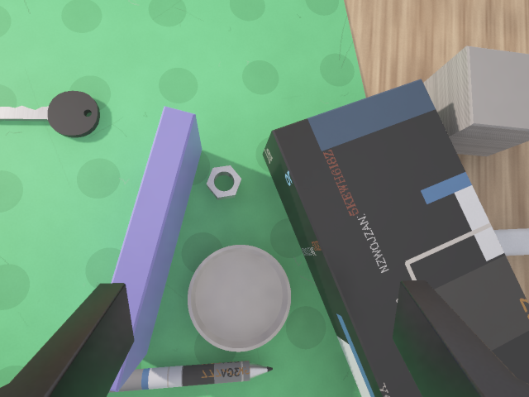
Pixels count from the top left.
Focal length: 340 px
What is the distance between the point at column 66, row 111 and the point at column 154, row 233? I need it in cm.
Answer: 9.8
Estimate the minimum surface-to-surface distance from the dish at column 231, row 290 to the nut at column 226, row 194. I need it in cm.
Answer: 2.6
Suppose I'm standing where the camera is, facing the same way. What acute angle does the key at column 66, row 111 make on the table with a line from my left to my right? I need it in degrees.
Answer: 7
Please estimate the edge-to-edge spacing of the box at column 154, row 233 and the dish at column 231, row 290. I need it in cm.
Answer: 1.2
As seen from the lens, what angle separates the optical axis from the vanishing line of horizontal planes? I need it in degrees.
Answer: 78
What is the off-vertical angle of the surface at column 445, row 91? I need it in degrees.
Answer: 0
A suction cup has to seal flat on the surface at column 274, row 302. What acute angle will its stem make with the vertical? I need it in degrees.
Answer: 0
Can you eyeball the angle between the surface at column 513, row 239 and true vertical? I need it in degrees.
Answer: 90
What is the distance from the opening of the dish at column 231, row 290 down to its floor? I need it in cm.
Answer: 0.6
